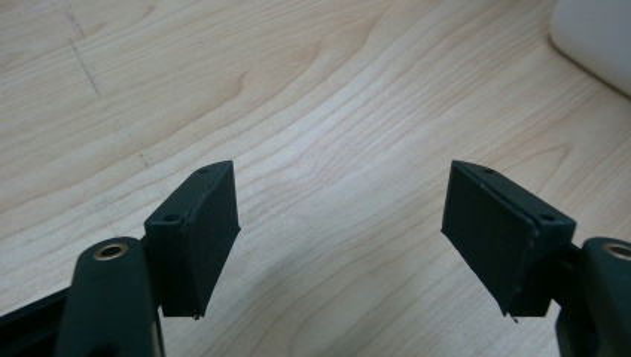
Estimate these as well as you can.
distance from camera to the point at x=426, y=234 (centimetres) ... 13.3
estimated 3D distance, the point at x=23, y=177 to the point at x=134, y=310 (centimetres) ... 14.2
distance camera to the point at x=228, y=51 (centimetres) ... 19.0
